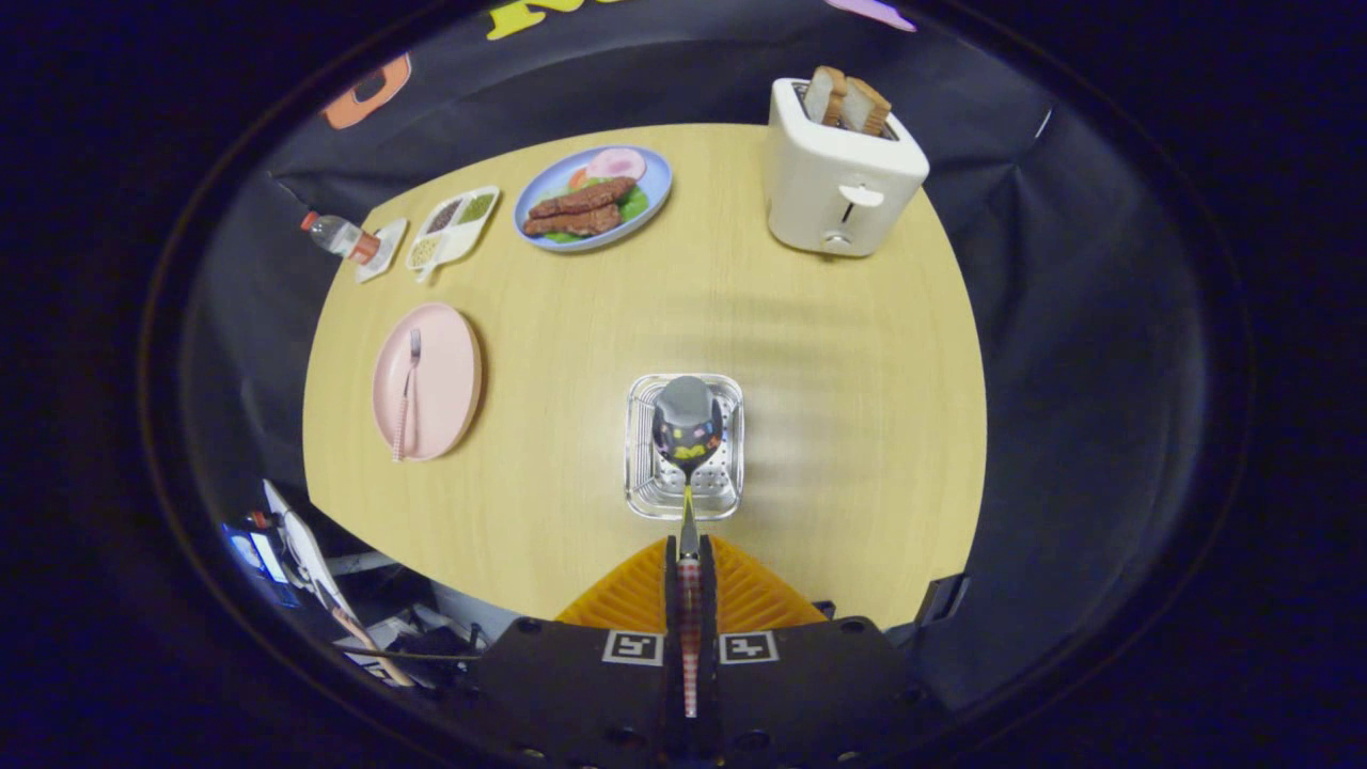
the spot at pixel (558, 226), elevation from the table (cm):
3.1
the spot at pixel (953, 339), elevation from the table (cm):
0.0
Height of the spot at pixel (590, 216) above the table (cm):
3.3
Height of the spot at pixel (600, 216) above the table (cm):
3.3
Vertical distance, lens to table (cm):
31.4
